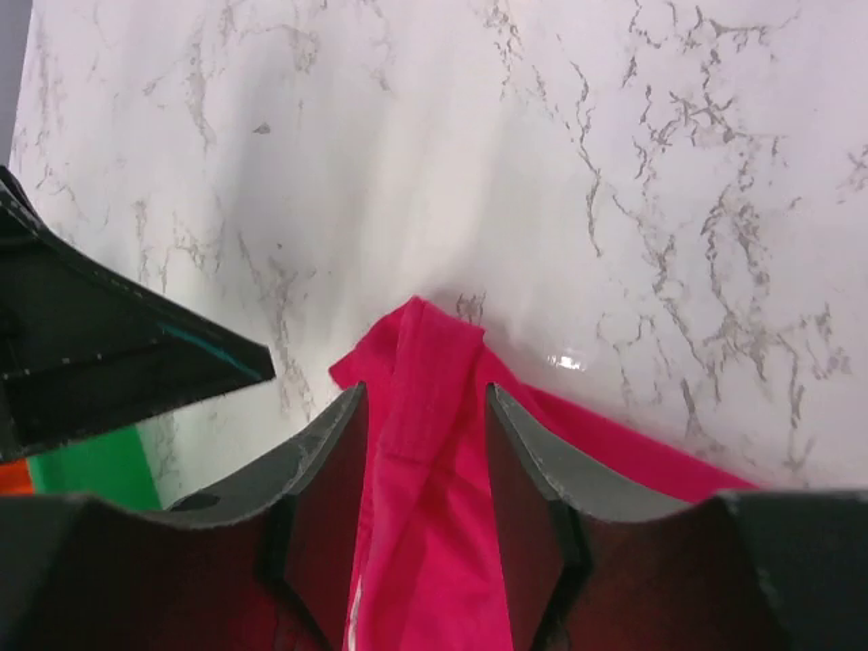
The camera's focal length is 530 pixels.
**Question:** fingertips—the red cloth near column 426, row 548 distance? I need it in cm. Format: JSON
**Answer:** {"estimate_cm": 8.0}

